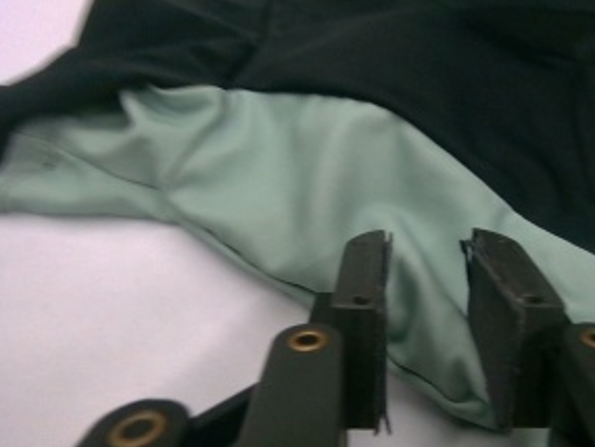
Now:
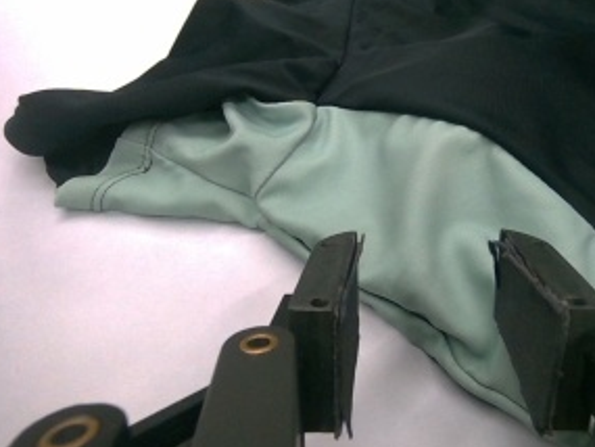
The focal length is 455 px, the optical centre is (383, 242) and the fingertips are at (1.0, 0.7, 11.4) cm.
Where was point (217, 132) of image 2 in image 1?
[119, 123]
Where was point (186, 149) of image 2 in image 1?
[88, 143]
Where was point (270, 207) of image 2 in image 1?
[180, 200]
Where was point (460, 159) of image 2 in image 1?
[370, 138]
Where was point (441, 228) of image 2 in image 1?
[352, 211]
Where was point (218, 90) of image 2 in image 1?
[110, 79]
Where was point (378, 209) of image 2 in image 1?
[290, 195]
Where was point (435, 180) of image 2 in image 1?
[345, 162]
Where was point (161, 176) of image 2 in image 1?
[64, 173]
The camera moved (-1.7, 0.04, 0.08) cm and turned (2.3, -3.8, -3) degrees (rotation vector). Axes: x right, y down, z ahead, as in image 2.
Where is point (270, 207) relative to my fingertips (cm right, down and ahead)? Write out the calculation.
Same point in image 1: (180, 200)
Lens distortion: small
Corrected for the turn = (180, 200) rotated by (-2.3, 3.8, 3) degrees = (218, 210)
Disparity in x = 218 - 270 = -52 px
Pixels from centre = 218 - 383 = -165 px
Depth = (focal length * move right - pixels from centre * move ahead) / disparity = (455 * (-1.7) - (-165) * 0.08) / (-52) = (-773.5 - (-13.2)) / (-52) = -760.3 / (-52) = 14.6 cm
Right of the camera = (x - centre x) * depth / focal length = (270 - 383) * 14.6 / 455 = -3.6 cm
Down from the camera = (y - centre y) * depth / focal length = (207 - 242) * 14.6 / 455 = -1.1 cm
Offset = (right, down, depth) - fingertips = (-3.6, -1.1, 14.6) - (1.0, 0.7, 11.4) = (-4.6, -1.8, 3.2) cm
Would the fingertips close on that exact spot? no
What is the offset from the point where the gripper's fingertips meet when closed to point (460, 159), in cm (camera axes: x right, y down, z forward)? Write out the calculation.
Same point in image 1: (370, 138)
Lens distortion: small
Corrected for the turn = (370, 138) rotated by (-2.3, 3.8, 3) degrees = (405, 157)
Disparity in x = 405 - 460 = -55 px
Pixels from centre = 405 - 383 = 22 px
Depth = (focal length * move right - pixels from centre * move ahead) / disparity = (455 * (-1.7) - 22 * 0.08) / (-55) = (-773.5 - 1.76) / (-55) = -775.26 / (-55) = 14.1 cm
Right of the camera = (x - centre x) * depth / focal length = (460 - 383) * 14.1 / 455 = 2.4 cm
Down from the camera = (y - centre y) * depth / focal length = (159 - 242) * 14.1 / 455 = -2.6 cm
Offset = (right, down, depth) - fingertips = (2.4, -2.6, 14.1) - (1.0, 0.7, 11.4) = (1.4, -3.3, 2.7) cm
Would the fingertips close on that exact spot? no
